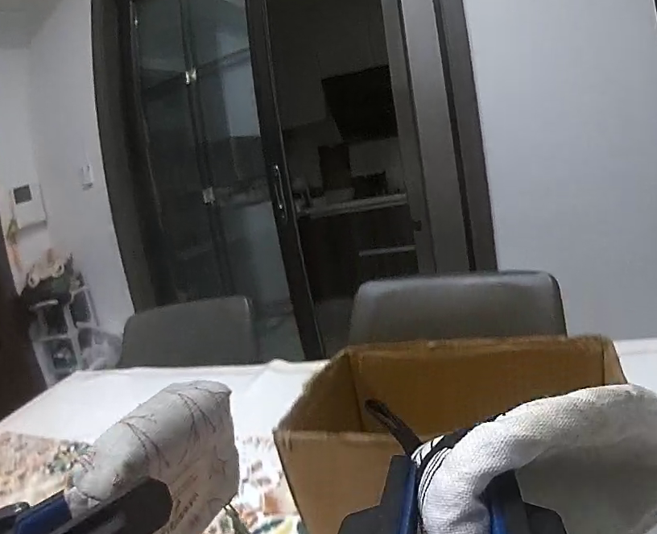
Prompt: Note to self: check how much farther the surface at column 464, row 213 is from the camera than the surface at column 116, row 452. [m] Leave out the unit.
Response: 1.41

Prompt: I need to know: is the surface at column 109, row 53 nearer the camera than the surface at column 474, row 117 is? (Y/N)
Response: N

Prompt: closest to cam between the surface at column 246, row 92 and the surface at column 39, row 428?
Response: surface at column 39, row 428

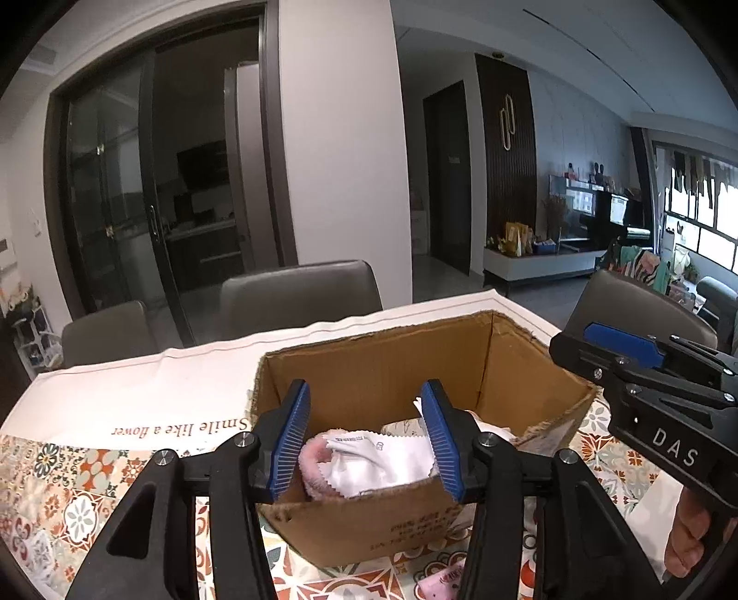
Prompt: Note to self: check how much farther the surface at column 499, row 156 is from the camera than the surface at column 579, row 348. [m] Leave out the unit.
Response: 1.93

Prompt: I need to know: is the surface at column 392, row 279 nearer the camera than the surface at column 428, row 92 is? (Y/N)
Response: Y

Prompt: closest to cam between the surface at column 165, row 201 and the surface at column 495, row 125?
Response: surface at column 495, row 125

